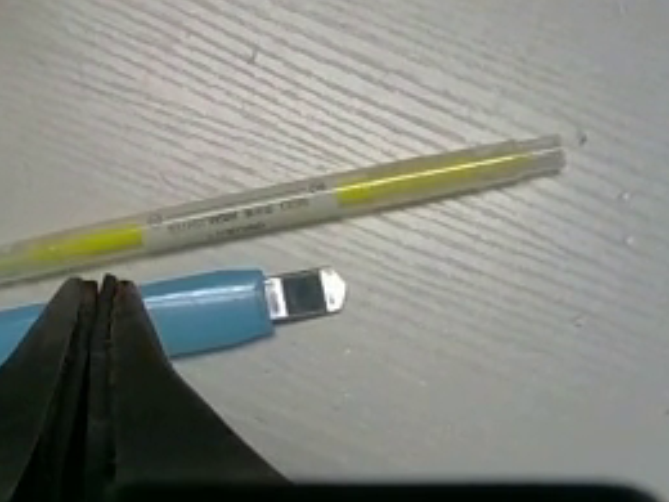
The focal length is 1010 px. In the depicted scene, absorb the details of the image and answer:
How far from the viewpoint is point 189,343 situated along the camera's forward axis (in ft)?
0.79

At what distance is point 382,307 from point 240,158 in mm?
50

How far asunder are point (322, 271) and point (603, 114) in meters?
0.07

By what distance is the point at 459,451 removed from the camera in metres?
0.24

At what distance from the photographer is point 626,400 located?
0.24 m

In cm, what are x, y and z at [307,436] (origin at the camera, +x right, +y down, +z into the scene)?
(-0.7, 4.4, 24.4)

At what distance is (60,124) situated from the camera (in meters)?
0.25

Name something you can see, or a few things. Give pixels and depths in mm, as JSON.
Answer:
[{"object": "yellow pen", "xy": [274, 207], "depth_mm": 245}]

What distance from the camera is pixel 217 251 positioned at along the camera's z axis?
249 millimetres

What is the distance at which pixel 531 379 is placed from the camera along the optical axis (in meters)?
0.24

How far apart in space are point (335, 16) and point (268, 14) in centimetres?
1.7

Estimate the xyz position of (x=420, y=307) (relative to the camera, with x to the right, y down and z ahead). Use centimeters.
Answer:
(1.9, 1.3, 24.7)

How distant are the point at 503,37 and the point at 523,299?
2.49 inches

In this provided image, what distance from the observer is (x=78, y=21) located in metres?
0.26

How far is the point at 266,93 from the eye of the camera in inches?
9.97

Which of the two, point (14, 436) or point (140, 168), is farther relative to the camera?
point (140, 168)

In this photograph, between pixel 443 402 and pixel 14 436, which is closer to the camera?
pixel 14 436
